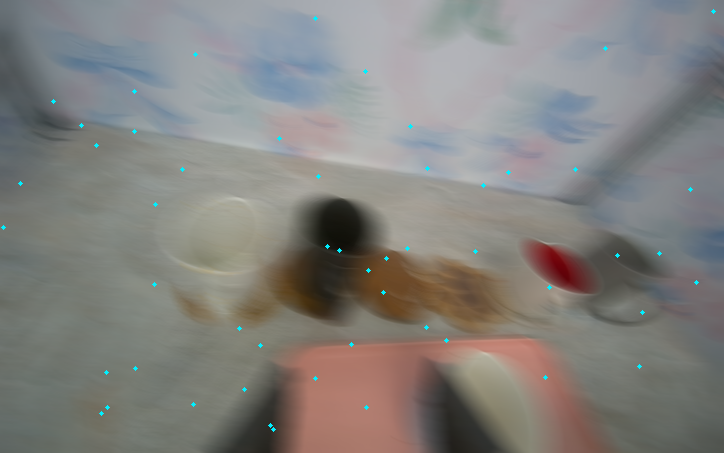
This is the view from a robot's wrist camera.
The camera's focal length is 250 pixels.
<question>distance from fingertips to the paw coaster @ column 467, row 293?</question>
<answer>349 millimeters</answer>
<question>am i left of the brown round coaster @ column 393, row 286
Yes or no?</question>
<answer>yes</answer>
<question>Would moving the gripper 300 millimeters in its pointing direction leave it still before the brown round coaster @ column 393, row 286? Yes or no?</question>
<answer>no</answer>
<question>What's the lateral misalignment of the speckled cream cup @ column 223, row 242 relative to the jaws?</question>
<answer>162 millimeters to the left</answer>
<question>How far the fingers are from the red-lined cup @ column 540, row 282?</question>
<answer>370 millimeters</answer>
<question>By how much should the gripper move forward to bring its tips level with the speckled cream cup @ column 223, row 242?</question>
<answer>206 millimeters</answer>
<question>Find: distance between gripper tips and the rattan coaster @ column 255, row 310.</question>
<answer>239 millimeters</answer>
